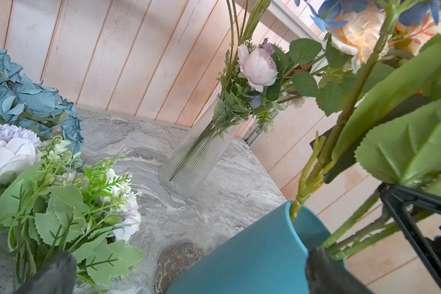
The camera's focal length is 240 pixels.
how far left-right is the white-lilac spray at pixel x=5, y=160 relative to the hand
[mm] left: 150
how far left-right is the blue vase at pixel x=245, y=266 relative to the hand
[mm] right: 55
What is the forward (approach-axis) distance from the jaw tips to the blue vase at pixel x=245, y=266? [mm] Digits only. 82
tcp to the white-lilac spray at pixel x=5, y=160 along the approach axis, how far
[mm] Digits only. 103
